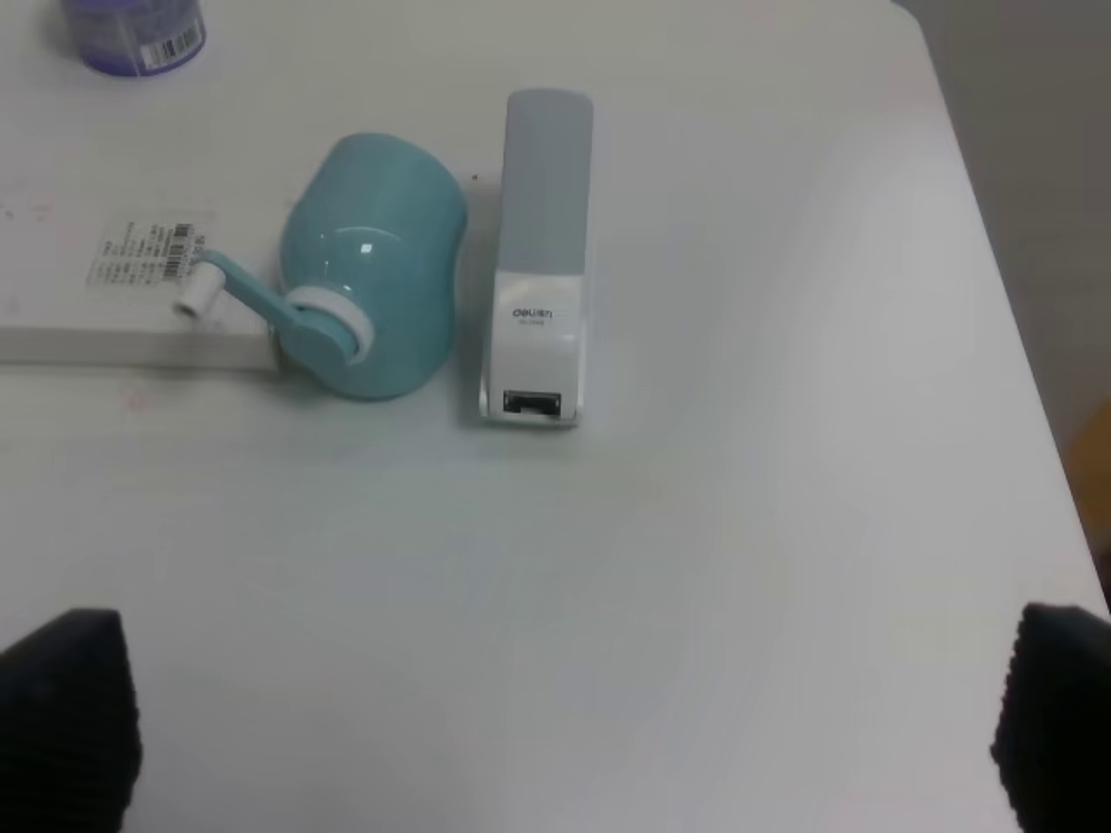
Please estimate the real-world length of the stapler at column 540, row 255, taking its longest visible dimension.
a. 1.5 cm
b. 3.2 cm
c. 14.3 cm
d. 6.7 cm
c

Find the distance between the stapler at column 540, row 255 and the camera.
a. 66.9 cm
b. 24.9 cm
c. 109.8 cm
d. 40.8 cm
d

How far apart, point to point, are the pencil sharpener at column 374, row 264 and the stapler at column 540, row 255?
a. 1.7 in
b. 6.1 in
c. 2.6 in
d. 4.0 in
c

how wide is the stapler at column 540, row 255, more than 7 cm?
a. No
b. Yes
a

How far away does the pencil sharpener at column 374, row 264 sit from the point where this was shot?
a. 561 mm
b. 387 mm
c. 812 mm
b

